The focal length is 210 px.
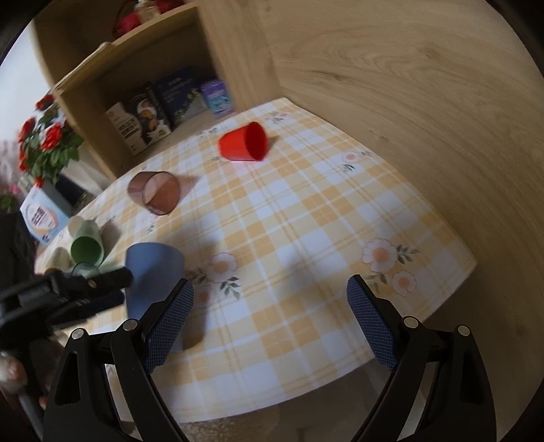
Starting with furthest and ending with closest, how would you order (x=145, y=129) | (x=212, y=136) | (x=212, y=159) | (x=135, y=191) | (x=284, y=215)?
1. (x=145, y=129)
2. (x=212, y=136)
3. (x=212, y=159)
4. (x=135, y=191)
5. (x=284, y=215)

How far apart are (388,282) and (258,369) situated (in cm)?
14.3

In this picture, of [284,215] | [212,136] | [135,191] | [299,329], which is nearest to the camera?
[299,329]

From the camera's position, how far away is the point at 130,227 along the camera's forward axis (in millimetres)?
331

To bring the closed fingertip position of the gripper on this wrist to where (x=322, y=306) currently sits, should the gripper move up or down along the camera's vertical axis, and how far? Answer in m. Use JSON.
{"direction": "down", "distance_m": 0.036}

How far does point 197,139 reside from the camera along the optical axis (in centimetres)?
47.3

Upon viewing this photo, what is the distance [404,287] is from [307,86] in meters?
0.399

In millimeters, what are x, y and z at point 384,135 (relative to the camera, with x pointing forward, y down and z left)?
(238, -125, -160)

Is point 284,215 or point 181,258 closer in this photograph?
point 181,258

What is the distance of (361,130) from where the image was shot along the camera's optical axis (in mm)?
284

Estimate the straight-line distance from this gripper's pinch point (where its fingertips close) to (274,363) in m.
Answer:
0.086

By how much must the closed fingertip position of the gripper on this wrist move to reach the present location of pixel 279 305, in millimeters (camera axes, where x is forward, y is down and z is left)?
(58, 38, -9)

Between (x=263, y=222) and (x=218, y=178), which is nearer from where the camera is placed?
(x=263, y=222)

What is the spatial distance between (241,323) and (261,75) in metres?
0.553

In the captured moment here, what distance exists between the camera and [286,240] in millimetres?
229

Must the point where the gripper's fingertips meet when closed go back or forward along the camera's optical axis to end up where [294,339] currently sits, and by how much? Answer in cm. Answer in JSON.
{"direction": "forward", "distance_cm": 3.4}

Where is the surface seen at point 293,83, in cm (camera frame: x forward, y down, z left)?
(40.8, -33.2, -5.8)

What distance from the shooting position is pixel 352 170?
26.8 cm

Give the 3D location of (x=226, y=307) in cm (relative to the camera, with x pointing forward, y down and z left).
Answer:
(19.8, 8.2, 4.2)

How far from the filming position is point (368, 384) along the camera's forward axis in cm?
12.2

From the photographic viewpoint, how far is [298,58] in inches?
12.56

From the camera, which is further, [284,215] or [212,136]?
[212,136]

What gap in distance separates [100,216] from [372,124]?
1.996 ft

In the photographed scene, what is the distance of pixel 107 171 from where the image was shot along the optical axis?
0.458m

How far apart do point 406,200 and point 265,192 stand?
18.6cm

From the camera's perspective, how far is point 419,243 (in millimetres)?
180

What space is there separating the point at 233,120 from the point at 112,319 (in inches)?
19.55
